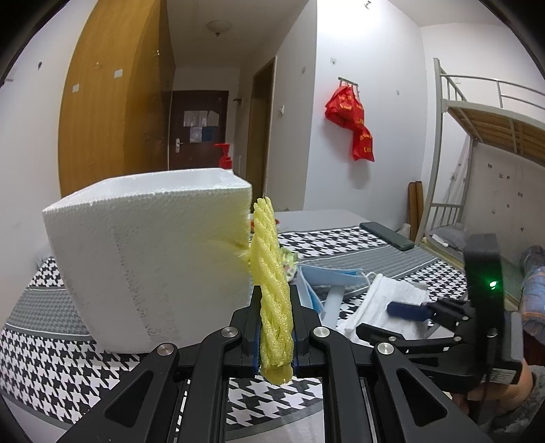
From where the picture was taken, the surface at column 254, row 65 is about 2.2 m away.
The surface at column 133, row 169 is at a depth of 1.3 m.
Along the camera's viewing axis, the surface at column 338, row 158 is 1.5 m out.
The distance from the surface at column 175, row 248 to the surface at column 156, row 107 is 2.6 m.
